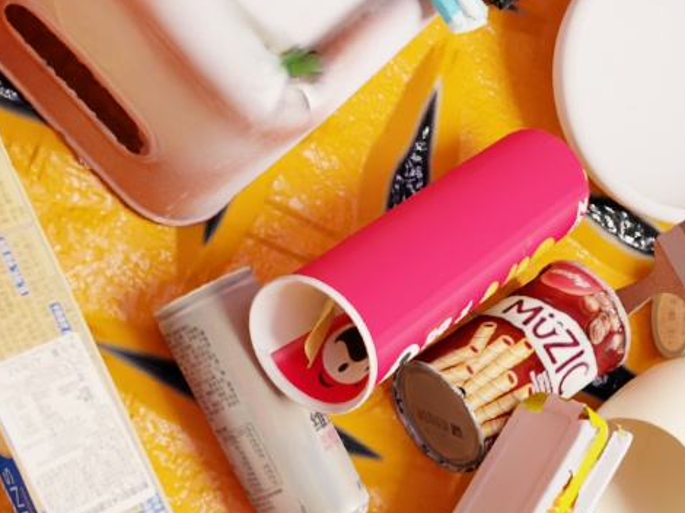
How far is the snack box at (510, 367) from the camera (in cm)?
73.7
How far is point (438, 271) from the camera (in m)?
0.656
